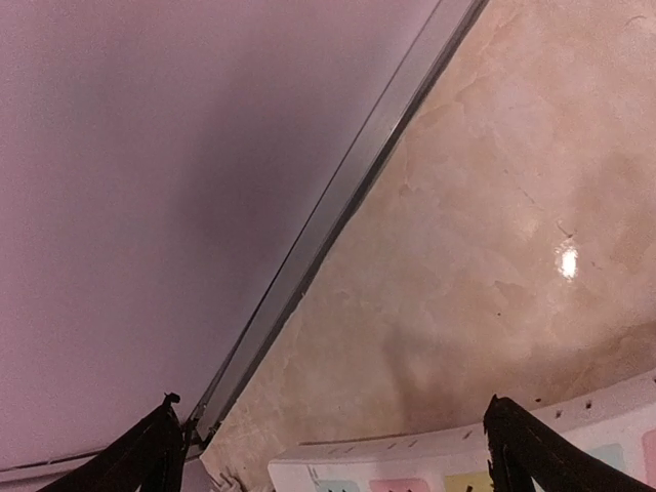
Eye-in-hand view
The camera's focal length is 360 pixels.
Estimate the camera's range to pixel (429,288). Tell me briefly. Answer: 16.9 cm from the camera.
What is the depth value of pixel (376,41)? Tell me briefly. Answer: Maybe 17.1 cm.
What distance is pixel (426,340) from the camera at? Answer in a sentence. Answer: I'd estimate 16.9 cm.
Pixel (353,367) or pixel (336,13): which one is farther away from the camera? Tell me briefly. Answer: Pixel (353,367), I'd say.
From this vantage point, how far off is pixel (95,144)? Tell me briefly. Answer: About 12.3 cm from the camera.
